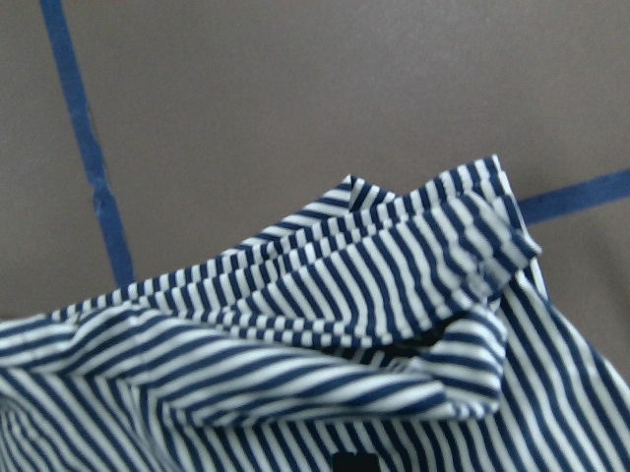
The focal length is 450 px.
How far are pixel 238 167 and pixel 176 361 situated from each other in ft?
0.258

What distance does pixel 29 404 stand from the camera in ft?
0.550

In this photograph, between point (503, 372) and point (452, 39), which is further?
point (452, 39)

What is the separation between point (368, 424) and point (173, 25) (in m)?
0.177

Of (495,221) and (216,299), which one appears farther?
(216,299)

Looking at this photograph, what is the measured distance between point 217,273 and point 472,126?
0.114m

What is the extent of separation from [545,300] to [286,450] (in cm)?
10.6

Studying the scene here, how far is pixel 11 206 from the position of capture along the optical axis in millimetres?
201

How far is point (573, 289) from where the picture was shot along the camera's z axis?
0.167m

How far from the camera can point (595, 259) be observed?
16.6 centimetres

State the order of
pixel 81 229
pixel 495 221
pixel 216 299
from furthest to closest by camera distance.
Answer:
pixel 81 229
pixel 216 299
pixel 495 221

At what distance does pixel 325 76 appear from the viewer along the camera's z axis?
18.2cm

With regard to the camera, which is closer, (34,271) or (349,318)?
(349,318)

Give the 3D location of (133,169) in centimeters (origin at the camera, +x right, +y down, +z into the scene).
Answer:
(-7.7, -2.8, 19.3)

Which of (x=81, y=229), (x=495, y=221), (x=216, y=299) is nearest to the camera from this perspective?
(x=495, y=221)

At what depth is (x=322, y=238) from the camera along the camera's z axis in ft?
0.560

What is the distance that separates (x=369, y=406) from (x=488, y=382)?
3.8 cm

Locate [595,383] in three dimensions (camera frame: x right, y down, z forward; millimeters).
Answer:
(93, 49, 151)

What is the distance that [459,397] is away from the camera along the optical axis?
0.144 m

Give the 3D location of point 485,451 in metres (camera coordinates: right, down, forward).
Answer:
(0.057, 0.073, 0.152)

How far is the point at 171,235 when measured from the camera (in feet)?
0.621

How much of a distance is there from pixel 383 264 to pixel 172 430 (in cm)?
9.6

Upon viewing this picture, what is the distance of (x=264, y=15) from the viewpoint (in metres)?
0.185
